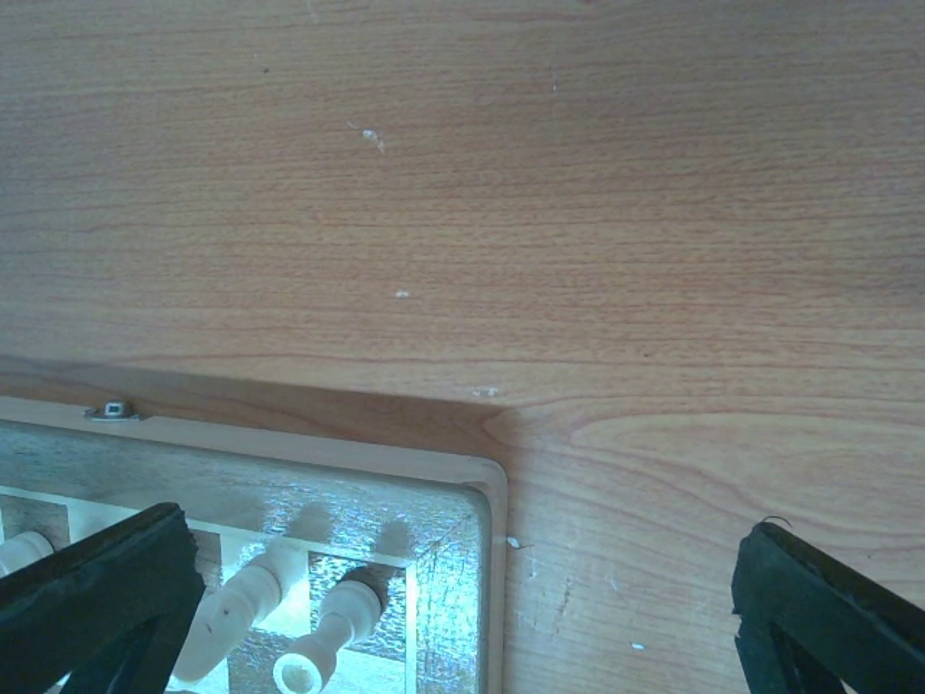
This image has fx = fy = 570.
For a straight-on approach to the lightly sheened wood-grain board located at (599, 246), shift the end effector 0.034 metres to the right and 0.030 metres up.
Along the gripper's pointing direction, the lightly sheened wood-grain board lies ahead of the fingertips by 0.079 metres.
